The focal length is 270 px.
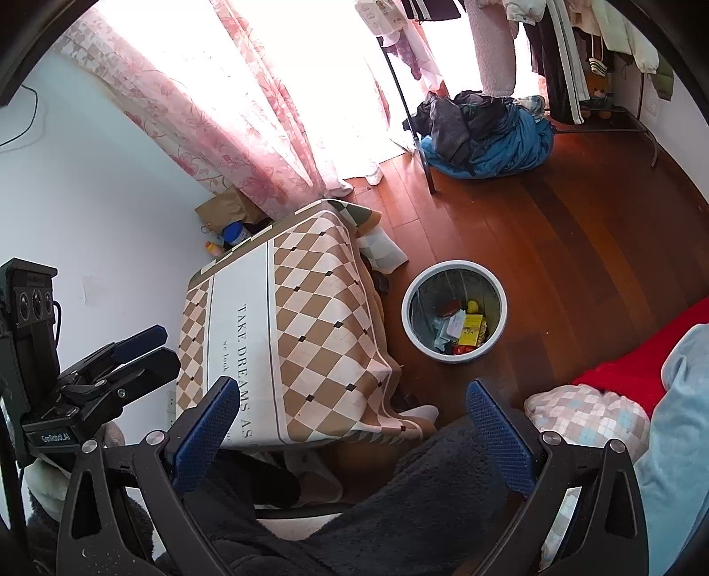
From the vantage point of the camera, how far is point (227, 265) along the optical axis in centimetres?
77.2

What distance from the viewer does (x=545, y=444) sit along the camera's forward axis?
0.201 ft

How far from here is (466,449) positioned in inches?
11.69

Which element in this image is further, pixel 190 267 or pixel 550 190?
pixel 190 267

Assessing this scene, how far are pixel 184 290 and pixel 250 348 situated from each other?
832mm

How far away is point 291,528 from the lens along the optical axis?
0.39 meters

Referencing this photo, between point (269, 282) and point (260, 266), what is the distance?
0.247ft

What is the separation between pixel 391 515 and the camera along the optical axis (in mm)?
284

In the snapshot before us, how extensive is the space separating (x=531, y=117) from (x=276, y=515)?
58.99 inches

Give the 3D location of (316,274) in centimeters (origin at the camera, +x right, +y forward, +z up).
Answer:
(-7.8, 59.2, 6.0)

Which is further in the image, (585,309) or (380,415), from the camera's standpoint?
(585,309)

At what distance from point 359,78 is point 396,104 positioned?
0.23 metres

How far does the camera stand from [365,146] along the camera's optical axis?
1123 millimetres

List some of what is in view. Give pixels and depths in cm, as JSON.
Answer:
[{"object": "round white-rimmed trash bin", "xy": [412, 323], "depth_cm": 66.1}, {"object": "yellow packet", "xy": [472, 329], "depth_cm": 72.6}, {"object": "checked brown cloth", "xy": [310, 319], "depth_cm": 54.9}]

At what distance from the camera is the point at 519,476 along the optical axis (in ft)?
0.20

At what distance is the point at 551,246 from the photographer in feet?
2.60

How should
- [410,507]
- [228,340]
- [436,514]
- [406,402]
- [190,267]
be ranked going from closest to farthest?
[436,514]
[410,507]
[228,340]
[406,402]
[190,267]

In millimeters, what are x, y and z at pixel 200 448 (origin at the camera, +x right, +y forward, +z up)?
(-52, 73, -50)
